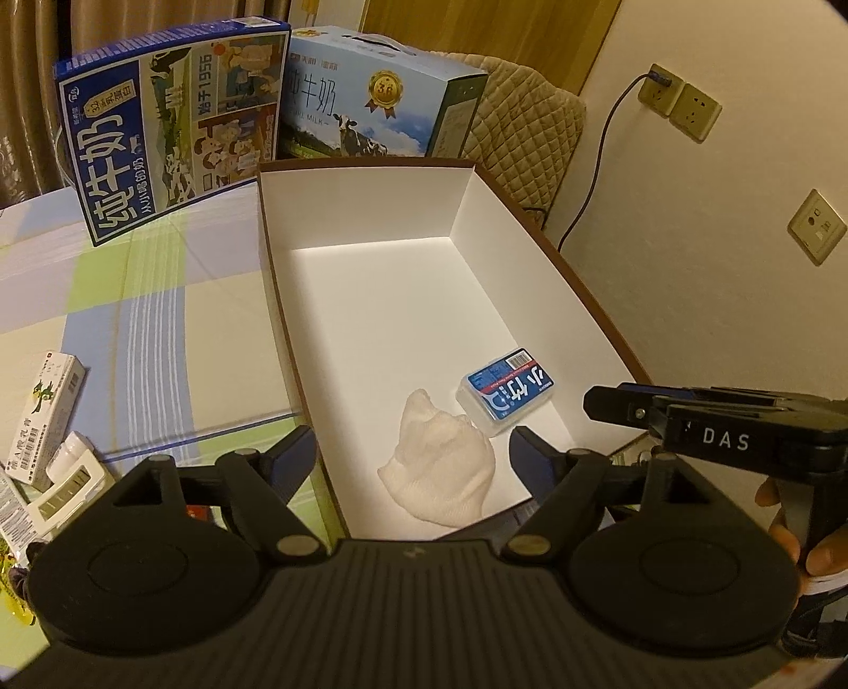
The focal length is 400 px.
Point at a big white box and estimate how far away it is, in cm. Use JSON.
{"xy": [365, 207], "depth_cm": 41.8}
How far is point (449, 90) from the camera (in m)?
0.36
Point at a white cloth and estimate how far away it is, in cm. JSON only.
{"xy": [442, 469], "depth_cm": 26.9}
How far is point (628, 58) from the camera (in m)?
0.56
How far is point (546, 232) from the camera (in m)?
0.91
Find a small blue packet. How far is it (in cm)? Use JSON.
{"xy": [506, 391], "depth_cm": 33.8}
